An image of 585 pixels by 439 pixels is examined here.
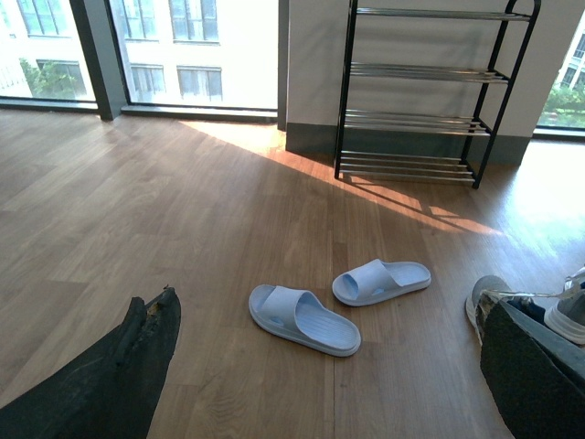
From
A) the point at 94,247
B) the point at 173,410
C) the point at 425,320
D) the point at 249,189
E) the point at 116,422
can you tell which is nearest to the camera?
the point at 116,422

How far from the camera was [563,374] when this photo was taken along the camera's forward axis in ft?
0.232

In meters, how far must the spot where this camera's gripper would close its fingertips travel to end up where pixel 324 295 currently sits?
0.714

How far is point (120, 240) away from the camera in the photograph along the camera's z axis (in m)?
0.957

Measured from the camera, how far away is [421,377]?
0.646 meters

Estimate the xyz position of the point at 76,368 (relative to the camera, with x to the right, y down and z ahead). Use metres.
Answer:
(-0.040, 0.027, 0.068)

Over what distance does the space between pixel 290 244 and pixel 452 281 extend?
397 millimetres

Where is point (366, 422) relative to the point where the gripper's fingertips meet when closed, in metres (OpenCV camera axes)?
(0.109, 0.296, 0.476)

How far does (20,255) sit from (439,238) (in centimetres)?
107.7

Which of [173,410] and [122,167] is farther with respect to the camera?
[122,167]

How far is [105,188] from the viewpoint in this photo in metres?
1.204

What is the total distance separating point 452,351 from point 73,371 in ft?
2.443

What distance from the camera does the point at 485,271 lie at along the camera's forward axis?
869 mm

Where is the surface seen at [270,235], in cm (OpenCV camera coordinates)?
(-5.9, 3.1, 98.2)

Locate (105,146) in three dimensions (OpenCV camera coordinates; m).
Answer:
(-0.774, -0.320, 1.505)

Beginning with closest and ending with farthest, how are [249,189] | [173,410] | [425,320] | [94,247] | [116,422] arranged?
[116,422], [173,410], [425,320], [94,247], [249,189]

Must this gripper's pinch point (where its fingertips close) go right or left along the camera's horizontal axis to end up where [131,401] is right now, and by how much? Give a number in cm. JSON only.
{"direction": "left", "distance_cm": 4.3}

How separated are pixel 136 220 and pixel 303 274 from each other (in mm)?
524

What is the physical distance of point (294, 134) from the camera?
1472mm

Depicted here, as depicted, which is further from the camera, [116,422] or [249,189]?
[249,189]

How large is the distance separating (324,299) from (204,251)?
331 millimetres

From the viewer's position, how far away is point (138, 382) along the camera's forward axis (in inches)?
3.08

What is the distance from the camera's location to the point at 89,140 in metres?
1.560

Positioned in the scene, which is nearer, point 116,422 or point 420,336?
point 116,422

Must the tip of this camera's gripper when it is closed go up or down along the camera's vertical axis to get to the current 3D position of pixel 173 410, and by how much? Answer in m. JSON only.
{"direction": "down", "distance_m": 0.283}

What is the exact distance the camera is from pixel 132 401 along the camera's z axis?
0.249 ft

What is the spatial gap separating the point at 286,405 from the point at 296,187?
0.754 m
